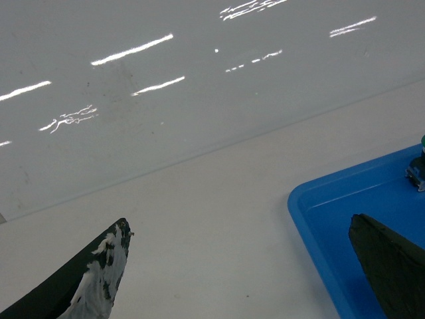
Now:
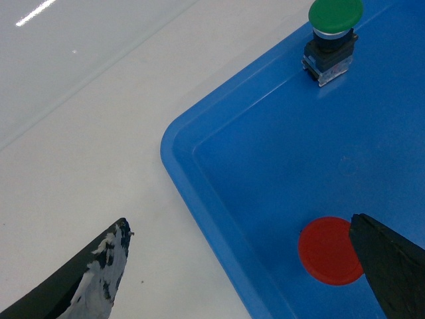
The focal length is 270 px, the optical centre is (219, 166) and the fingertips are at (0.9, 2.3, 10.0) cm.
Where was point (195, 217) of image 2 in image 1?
[310, 252]
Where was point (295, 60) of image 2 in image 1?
[398, 169]
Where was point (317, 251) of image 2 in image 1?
out of view
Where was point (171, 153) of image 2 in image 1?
[296, 204]
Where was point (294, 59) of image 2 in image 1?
[397, 168]
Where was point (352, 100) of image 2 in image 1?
out of view
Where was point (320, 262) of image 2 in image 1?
out of view
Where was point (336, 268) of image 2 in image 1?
out of view
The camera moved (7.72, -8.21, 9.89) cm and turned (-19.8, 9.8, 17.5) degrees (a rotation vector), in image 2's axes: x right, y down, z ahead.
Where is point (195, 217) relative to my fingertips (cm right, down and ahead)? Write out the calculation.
Same point in image 1: (310, 252)
Lens distortion: small
With the camera's turn undone = (310, 252) rotated by (19.8, -9.8, -17.5) degrees = (265, 134)
Parallax in y = 134 - 217 = -83 px
Pixels from centre = 134 - 166 = -32 px
Depth = (focal length · move down - pixels from centre · move ahead) / parallax = (270 · (-8.21) - (-32) · 9.89) / (-83) = (-2216.7 - (-316.48)) / (-83) = -1900.22 / (-83) = 22.9 cm
Right of the camera = (x - centre x) · depth / focal length = (195 - 219) · 22.9 / 270 = -2.0 cm
Down from the camera = (y - centre y) · depth / focal length = (217 - 166) · 22.9 / 270 = 4.3 cm
Offset = (right, down, depth) - fingertips = (-2.0, 4.3, 22.9) - (0.9, 2.3, 10.0) = (-2.9, 2.0, 12.9) cm
Between the fingers? no
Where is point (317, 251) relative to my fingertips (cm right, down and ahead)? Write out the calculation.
Same point in image 1: out of view, so can't triangulate
Depth ≈ 15.8 cm
Right of the camera = (x - centre x) · depth / focal length = (317 - 219) · 15.8 / 270 = 5.7 cm
Down from the camera = (y - centre y) · depth / focal length = (251 - 166) · 15.8 / 270 = 5.0 cm
Offset = (right, down, depth) - fingertips = (5.7, 5.0, 15.8) - (0.9, 2.3, 10.0) = (4.8, 2.7, 5.8) cm
Between the fingers? no
